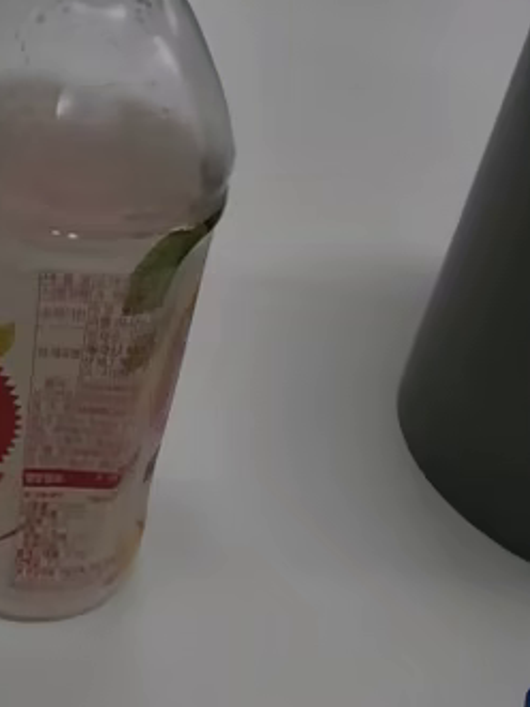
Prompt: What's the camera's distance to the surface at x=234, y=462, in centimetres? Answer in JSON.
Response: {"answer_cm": 32.7}

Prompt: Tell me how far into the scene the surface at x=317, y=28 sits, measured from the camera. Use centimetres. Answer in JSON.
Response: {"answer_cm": 71.2}

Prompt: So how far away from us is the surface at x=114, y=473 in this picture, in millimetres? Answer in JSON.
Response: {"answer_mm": 222}

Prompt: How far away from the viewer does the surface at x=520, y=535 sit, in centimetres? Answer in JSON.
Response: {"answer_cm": 31.9}

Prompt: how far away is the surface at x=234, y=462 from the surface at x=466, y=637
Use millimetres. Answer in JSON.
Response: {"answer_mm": 108}

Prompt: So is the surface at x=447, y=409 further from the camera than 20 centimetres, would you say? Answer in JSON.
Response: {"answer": true}

